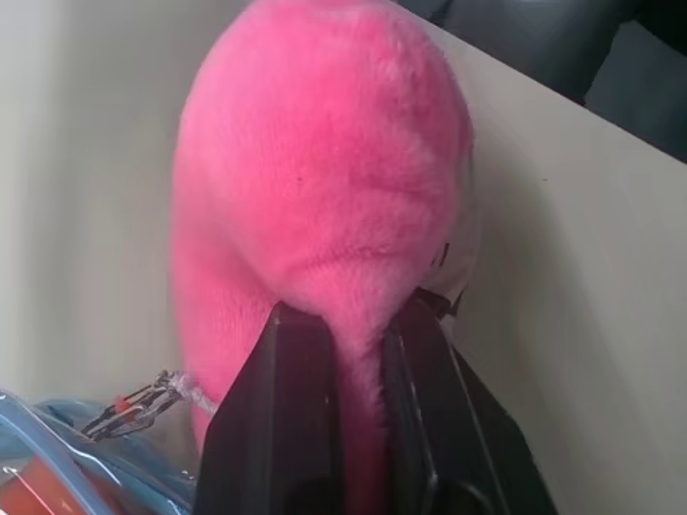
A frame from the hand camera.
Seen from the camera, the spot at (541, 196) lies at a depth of 5.9 inches.
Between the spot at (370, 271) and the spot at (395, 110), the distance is 0.9 inches.
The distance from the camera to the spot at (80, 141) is 8.4 inches.
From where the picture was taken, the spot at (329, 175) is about 3.0 inches away.
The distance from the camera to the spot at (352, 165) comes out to 3.0 inches.
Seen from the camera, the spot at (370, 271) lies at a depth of 3.0 inches.
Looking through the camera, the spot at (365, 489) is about 2.7 inches away.
